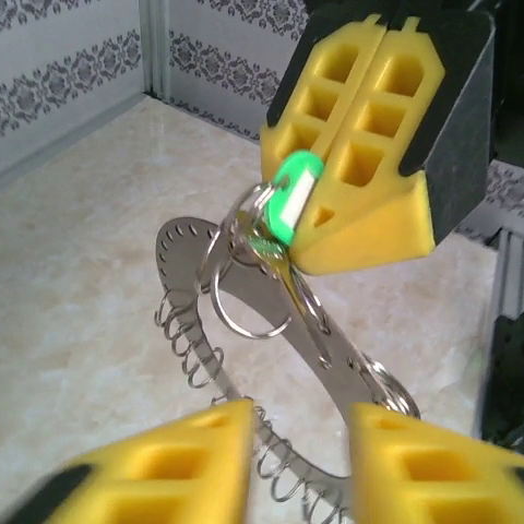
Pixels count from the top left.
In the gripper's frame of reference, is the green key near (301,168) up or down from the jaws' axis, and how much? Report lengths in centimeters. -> 4.6 centimeters up.
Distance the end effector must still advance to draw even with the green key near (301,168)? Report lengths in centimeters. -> 3.9 centimeters forward.
